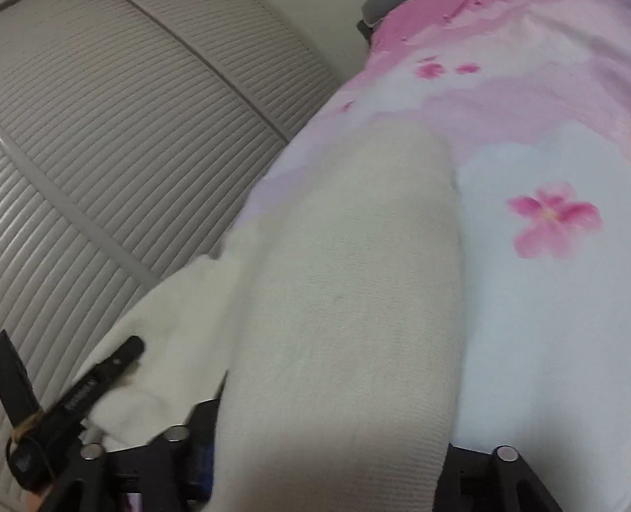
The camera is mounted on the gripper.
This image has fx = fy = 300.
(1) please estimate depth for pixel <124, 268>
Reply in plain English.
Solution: Pixel <124, 268> has a depth from the camera of 747 millimetres.
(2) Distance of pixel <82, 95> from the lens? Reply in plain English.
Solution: The camera sees pixel <82, 95> at a depth of 708 millimetres.
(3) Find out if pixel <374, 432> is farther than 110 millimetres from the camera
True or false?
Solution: false
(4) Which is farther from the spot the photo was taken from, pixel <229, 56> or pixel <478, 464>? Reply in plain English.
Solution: Ranking pixel <229, 56> and pixel <478, 464> by depth, the farther comes out as pixel <229, 56>.
